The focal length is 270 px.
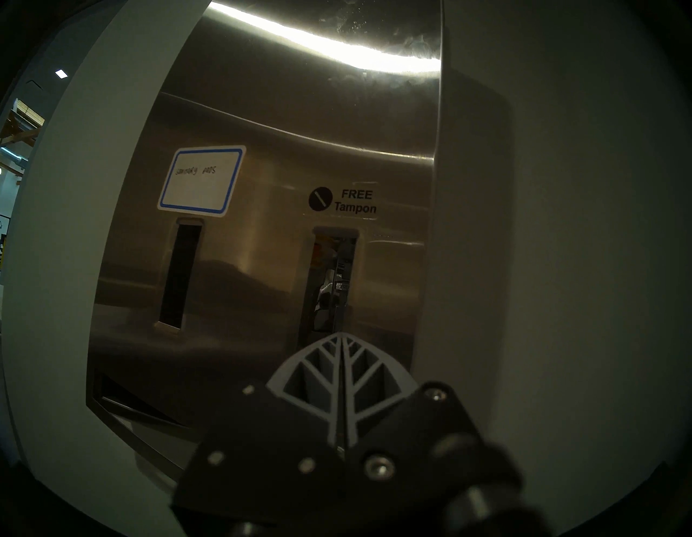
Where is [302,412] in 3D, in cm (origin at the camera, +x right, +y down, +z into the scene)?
(-1.0, 3.9, 6.8)

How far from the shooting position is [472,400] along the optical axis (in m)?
0.283

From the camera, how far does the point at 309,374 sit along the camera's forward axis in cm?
8.8

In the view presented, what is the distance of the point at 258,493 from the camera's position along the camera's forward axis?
1.75 inches

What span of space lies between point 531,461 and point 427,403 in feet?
1.209

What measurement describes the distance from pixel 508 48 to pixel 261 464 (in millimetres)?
593

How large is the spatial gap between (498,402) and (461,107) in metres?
0.382

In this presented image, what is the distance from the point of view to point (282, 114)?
7.87 inches

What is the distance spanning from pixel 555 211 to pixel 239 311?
400 mm

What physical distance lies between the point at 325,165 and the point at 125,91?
0.306 meters

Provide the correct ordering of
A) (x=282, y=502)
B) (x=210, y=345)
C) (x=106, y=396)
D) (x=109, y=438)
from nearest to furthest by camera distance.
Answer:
(x=282, y=502)
(x=210, y=345)
(x=106, y=396)
(x=109, y=438)

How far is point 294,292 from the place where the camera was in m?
0.180

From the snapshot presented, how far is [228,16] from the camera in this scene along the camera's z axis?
0.250 m

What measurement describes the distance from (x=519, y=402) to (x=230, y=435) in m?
0.354

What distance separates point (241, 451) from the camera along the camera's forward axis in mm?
55

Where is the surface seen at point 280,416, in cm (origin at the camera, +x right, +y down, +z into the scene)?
(-1.6, 4.0, 6.6)

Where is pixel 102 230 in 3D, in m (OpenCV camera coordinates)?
(-0.263, -0.039, 0.251)

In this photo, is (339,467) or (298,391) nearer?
(339,467)

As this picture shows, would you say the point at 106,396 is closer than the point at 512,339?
Yes

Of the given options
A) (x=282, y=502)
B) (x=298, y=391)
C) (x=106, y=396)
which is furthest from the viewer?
(x=106, y=396)

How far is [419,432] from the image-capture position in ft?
0.192

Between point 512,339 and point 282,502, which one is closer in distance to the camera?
point 282,502

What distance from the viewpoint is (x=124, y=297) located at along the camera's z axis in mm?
214
